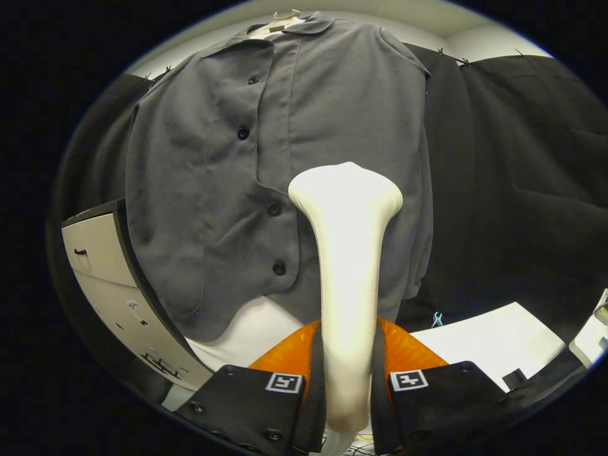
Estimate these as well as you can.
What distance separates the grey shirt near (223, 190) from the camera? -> Roughly 235 mm.
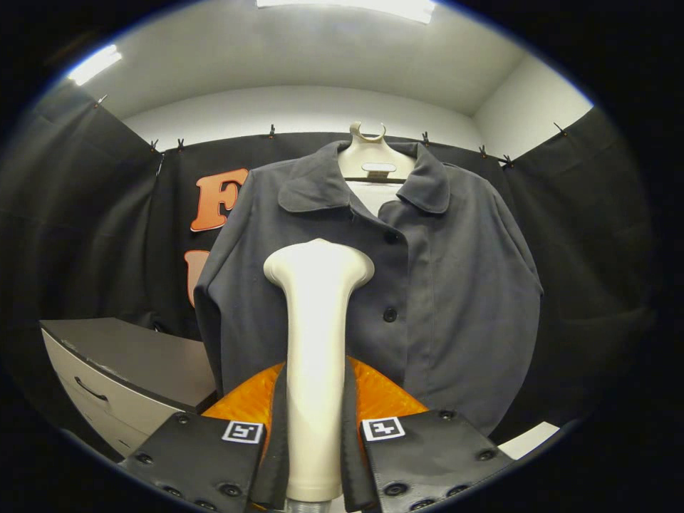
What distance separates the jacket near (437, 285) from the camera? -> Roughly 262 mm.
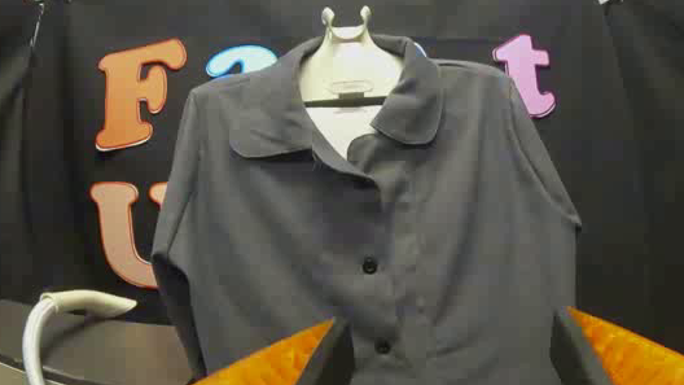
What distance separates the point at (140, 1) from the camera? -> Roughly 1145 mm.
